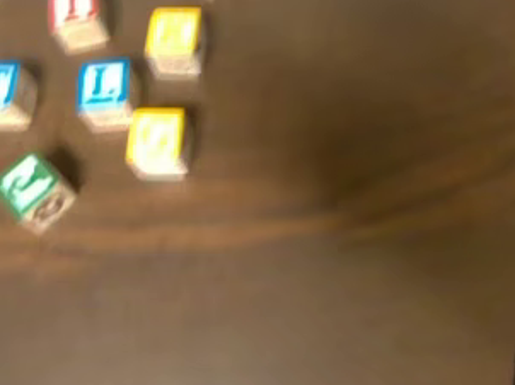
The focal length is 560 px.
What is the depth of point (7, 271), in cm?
33.3
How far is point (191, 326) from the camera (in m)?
0.308
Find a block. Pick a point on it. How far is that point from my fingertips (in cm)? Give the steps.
Where the fingertips would meet: pixel (222, 379), depth ≈ 9.5 cm
Block: pixel (36, 195), depth ≈ 31.3 cm
Forward = object depth - fingertip depth = 31.3 - 9.5 = 21.8 cm
Right of the fingertips ≈ -10.5 cm
Down from the fingertips ≈ -2.4 cm
Distance = √(forward² + right² + down²) = √(21.8² + (-10.5)² + (-2.4)²) = 24.3 cm
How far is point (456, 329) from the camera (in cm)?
28.9
